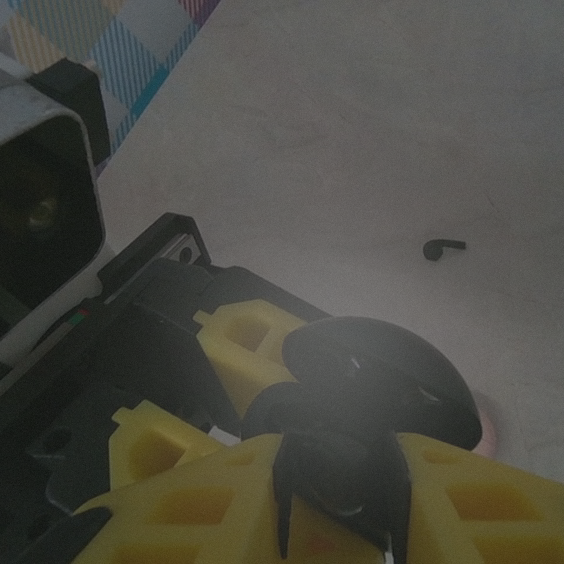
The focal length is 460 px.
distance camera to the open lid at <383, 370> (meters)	0.101
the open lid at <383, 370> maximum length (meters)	0.042
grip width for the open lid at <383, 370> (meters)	0.021
